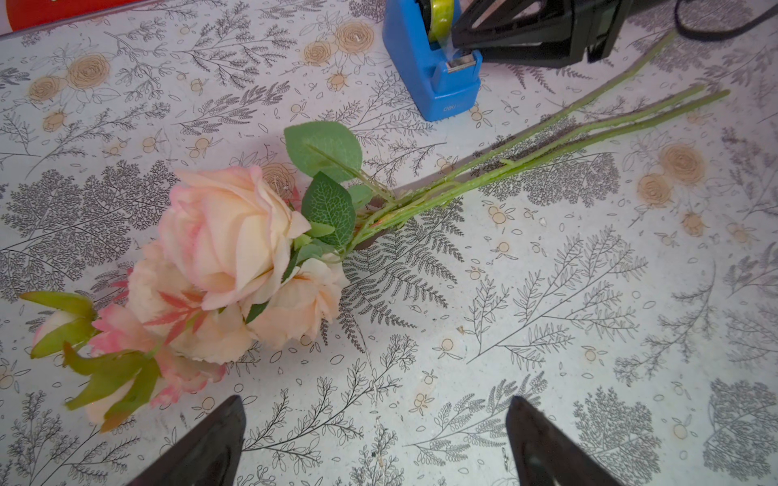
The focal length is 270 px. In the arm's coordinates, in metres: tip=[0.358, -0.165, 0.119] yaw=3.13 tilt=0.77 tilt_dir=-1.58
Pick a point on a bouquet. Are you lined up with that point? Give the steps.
Bouquet: at (239, 277)
Spot straight below the gripper: (380, 373)
Offset right in the picture ≈ -0.062 m
Offset up in the picture ≈ 0.045 m
Picture right, in the arm's axes = (cos(yaw), sin(yaw)) = (cos(3.13), sin(3.13)) = (-1.000, 0.012)
Picture up, in the arm's axes = (-sin(yaw), cos(yaw)) = (-0.012, -1.000)
Move = offset right * picture right + offset up * picture up = -0.062 * (-1.000, 0.012) + 0.045 * (-0.012, -1.000) = (0.061, -0.046) m
Goal = tip + move = (0.358, -0.165) + (0.061, -0.046) = (0.419, -0.211) m
Distance to move = sqrt(0.061^2 + (-0.046)^2) = 0.076 m
Lined up (within 0.02 m)? 0.076 >= 0.02, so no
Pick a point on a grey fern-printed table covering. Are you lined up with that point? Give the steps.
Grey fern-printed table covering: at (584, 289)
Spot straight below the gripper: (380, 373)
Offset right in the picture ≈ 0.157 m
Offset up in the picture ≈ 0.056 m
Picture right, in the arm's axes = (cos(yaw), sin(yaw)) = (cos(3.13), sin(3.13)) = (-1.000, 0.012)
Picture up, in the arm's axes = (-sin(yaw), cos(yaw)) = (-0.012, -1.000)
Move = offset right * picture right + offset up * picture up = 0.157 * (-1.000, 0.012) + 0.056 * (-0.012, -1.000) = (-0.158, -0.054) m
Goal = tip + move = (0.358, -0.165) + (-0.158, -0.054) = (0.200, -0.219) m
Distance to move = sqrt((-0.158)^2 + (-0.054)^2) = 0.167 m
Lined up (within 0.02 m)? 0.167 >= 0.02, so no
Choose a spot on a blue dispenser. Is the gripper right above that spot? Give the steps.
Blue dispenser: at (441, 83)
Spot straight below the gripper: (380, 373)
Offset right in the picture ≈ 0.049 m
Offset up in the picture ≈ 0.203 m
Picture right, in the arm's axes = (cos(yaw), sin(yaw)) = (cos(3.13), sin(3.13)) = (-1.000, 0.012)
Picture up, in the arm's axes = (-sin(yaw), cos(yaw)) = (-0.012, -1.000)
Move = offset right * picture right + offset up * picture up = 0.049 * (-1.000, 0.012) + 0.203 * (-0.012, -1.000) = (-0.051, -0.202) m
Goal = tip + move = (0.358, -0.165) + (-0.051, -0.202) = (0.307, -0.367) m
Distance to move = sqrt((-0.051)^2 + (-0.202)^2) = 0.208 m
Lined up (within 0.02 m)? 0.208 >= 0.02, so no
